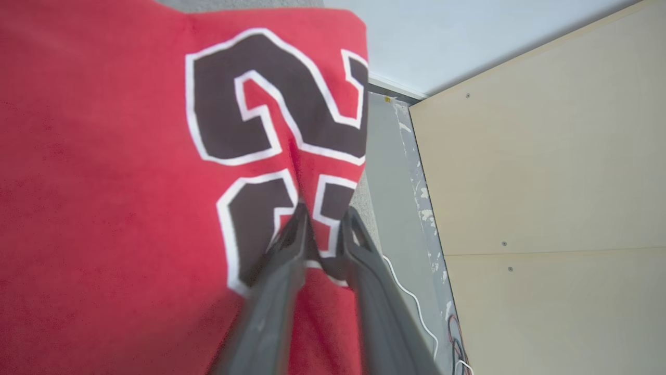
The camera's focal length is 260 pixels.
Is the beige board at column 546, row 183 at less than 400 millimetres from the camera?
no
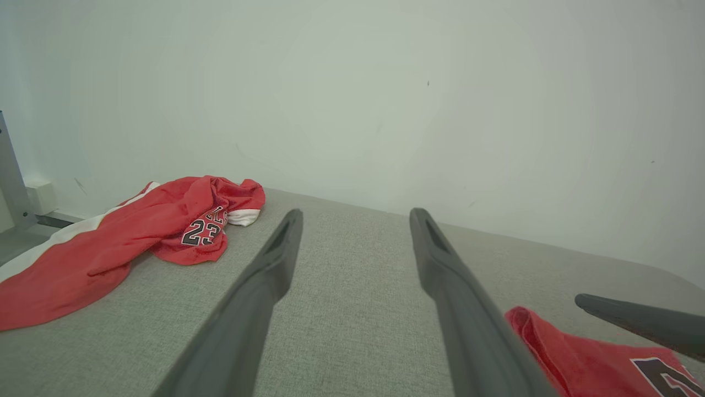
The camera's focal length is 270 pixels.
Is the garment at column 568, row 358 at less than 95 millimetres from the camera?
no
